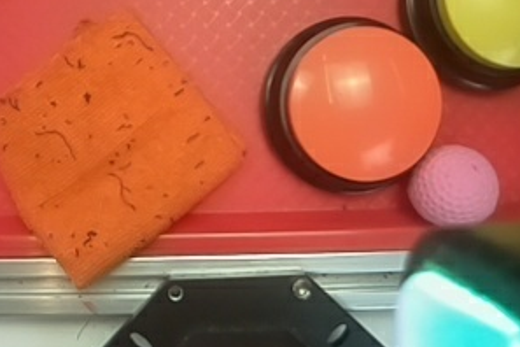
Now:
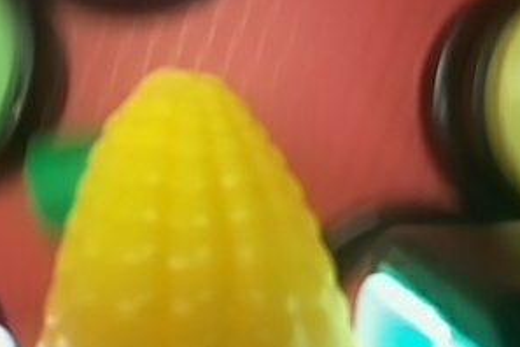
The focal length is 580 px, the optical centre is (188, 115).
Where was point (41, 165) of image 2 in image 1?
out of view
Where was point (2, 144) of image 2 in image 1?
out of view
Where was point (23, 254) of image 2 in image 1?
out of view
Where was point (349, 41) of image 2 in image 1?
out of view
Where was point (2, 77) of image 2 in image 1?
out of view
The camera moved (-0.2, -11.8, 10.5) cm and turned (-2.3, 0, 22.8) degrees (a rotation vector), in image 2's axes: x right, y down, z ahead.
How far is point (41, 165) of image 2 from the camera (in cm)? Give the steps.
Match in image 1: out of view, so can't triangulate
Estimated depth ~ 16.6 cm
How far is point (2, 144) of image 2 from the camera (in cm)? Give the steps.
Match in image 1: out of view, so can't triangulate
Estimated depth ~ 17.2 cm
